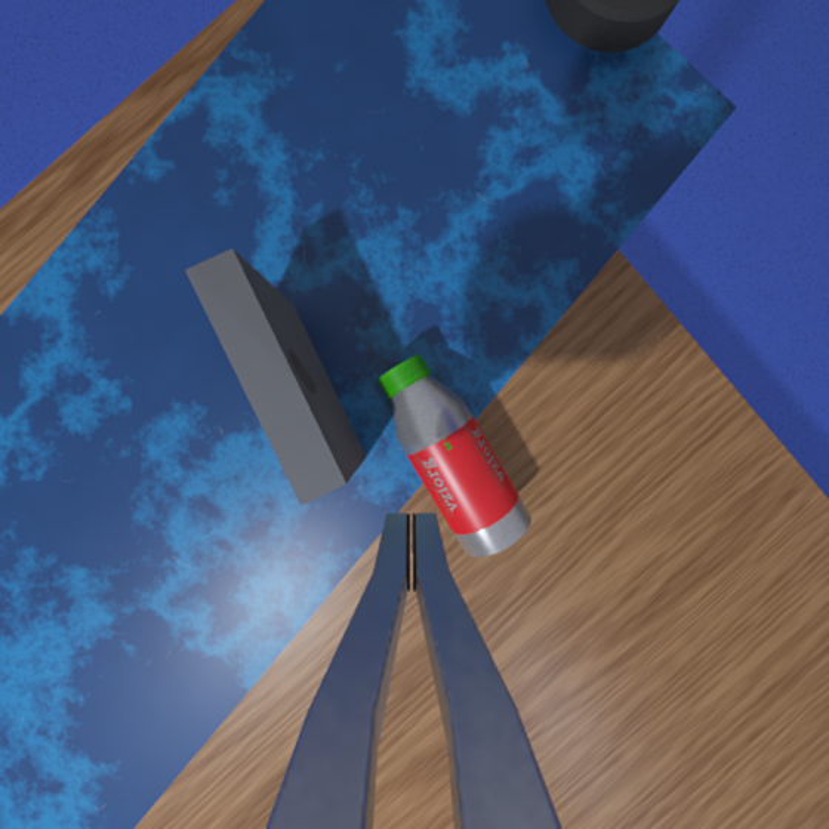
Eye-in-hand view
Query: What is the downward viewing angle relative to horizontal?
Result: About 88 degrees.
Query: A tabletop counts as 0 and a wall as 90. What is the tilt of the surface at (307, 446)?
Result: About 0 degrees.
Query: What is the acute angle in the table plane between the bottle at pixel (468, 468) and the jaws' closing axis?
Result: About 60 degrees.
